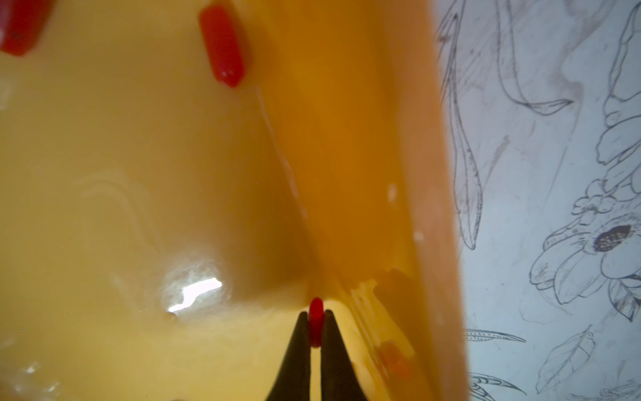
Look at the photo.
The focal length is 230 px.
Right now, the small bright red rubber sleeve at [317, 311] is 0.5 cm from the gripper tips.
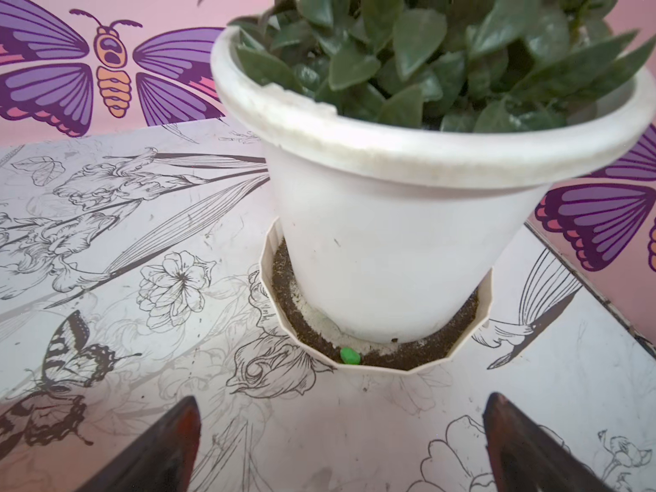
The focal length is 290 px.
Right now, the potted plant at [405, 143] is 8.0 cm from the gripper tips.
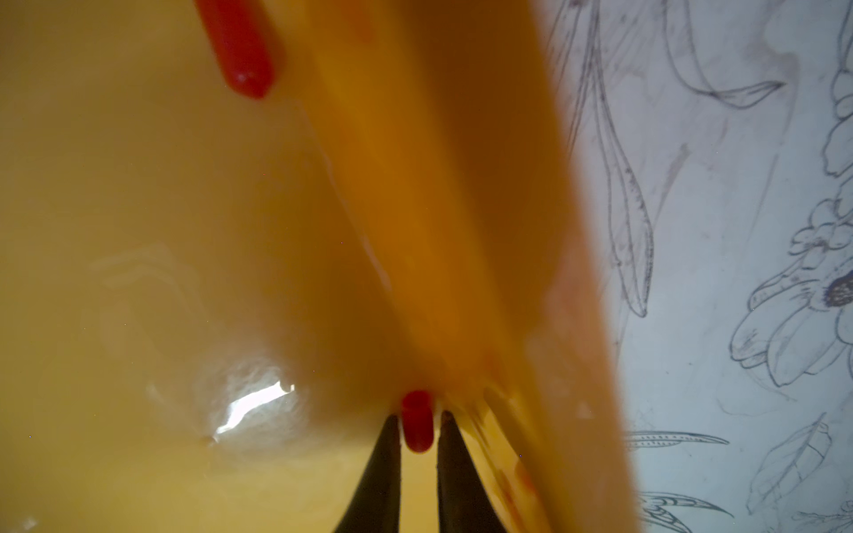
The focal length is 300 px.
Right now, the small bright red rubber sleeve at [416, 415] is 0.7 cm from the gripper tips.
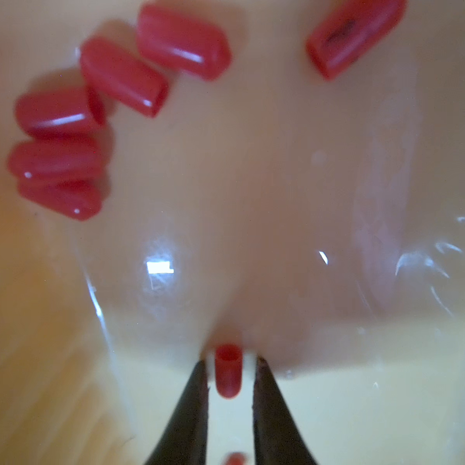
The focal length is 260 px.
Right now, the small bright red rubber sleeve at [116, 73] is 9.3 cm from the gripper tips.
